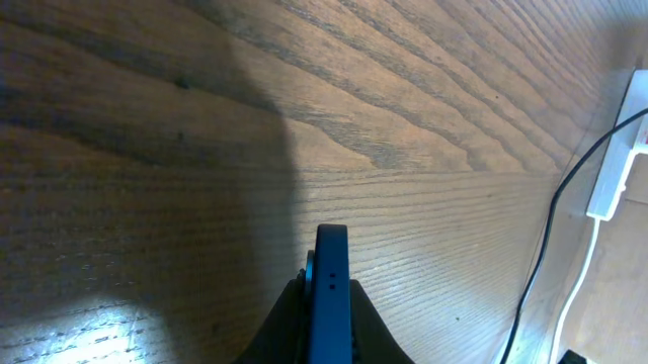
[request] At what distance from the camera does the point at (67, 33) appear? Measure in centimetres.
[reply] 6.3 cm
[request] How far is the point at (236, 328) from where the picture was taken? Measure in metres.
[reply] 0.108 m
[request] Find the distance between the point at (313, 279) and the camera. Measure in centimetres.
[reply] 6.9 cm
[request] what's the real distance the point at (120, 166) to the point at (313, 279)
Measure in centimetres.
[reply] 5.1 cm
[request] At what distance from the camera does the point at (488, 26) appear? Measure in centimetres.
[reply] 16.4 cm
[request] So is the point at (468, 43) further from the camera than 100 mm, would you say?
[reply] Yes
